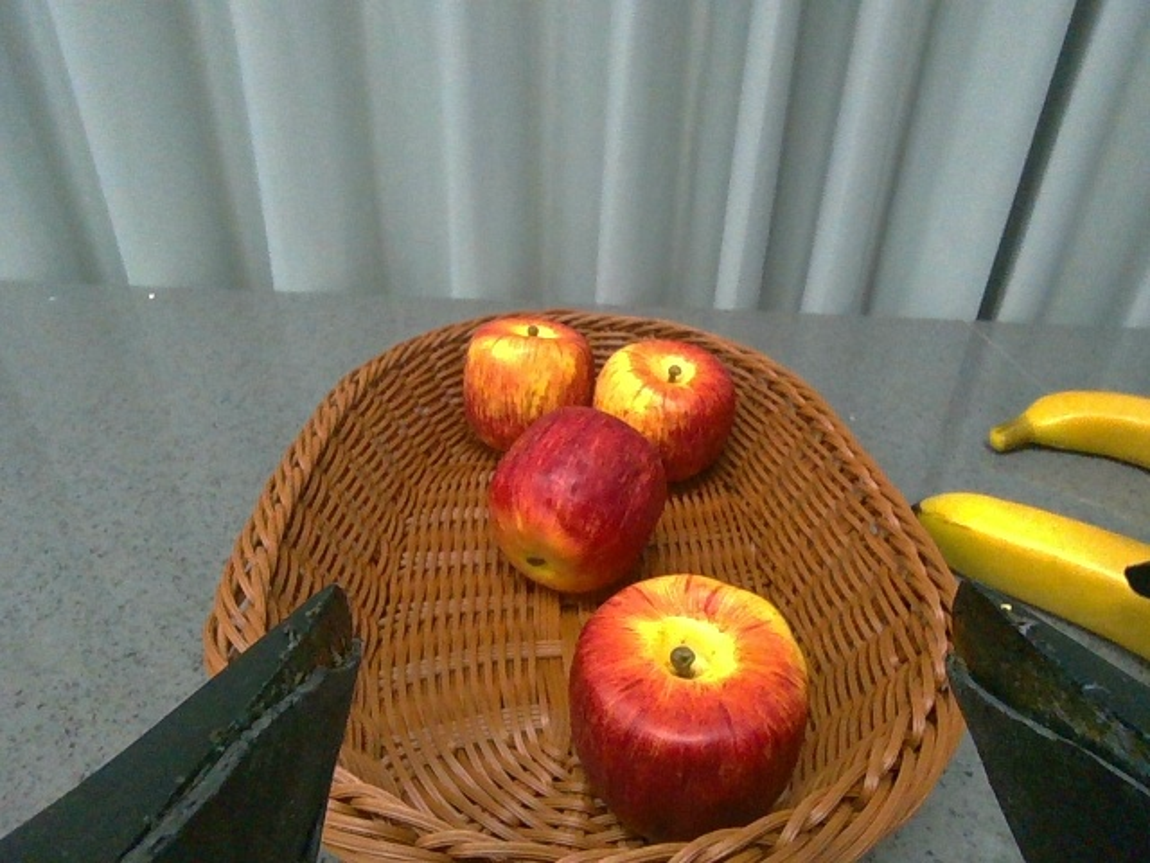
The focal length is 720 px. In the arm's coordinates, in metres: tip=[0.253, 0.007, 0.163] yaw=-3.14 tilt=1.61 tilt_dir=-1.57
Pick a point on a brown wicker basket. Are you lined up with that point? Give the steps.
Brown wicker basket: at (457, 768)
Spot straight below the gripper: below the picture
Gap right in the picture ≈ -0.042 m
Gap up in the picture ≈ 0.074 m
Picture right, in the arm's axes = (cos(yaw), sin(yaw)) = (cos(-3.14), sin(-3.14)) = (-1.000, -0.002)
Picture up, in the arm's axes = (-sin(yaw), cos(yaw)) = (0.002, -1.000)
Move = gap right × picture right + gap up × picture up = -0.042 × (-1.000, -0.002) + 0.074 × (0.002, -1.000) = (0.042, -0.074) m
New position = tip + move = (0.253, 0.007) + (0.042, -0.074) = (0.295, -0.067) m
Length of the move = √(0.042² + (-0.074)²) = 0.085 m
Lined up (within 0.02 m)? 0.085 ≥ 0.02, so no
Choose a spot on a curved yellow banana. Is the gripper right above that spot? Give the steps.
Curved yellow banana: at (1084, 421)
Spot straight below the gripper: below the picture
Gap right in the picture ≈ 0.305 m
Gap up in the picture ≈ 0.308 m
Picture right, in the arm's axes = (cos(yaw), sin(yaw)) = (cos(-3.14), sin(-3.14)) = (-1.000, -0.002)
Picture up, in the arm's axes = (-sin(yaw), cos(yaw)) = (0.002, -1.000)
Move = gap right × picture right + gap up × picture up = 0.305 × (-1.000, -0.002) + 0.308 × (0.002, -1.000) = (-0.304, -0.309) m
New position = tip + move = (0.253, 0.007) + (-0.304, -0.309) = (-0.051, -0.302) m
Length of the move = √((-0.304)² + (-0.309)²) = 0.433 m
Lined up (within 0.02 m)? 0.433 ≥ 0.02, so no
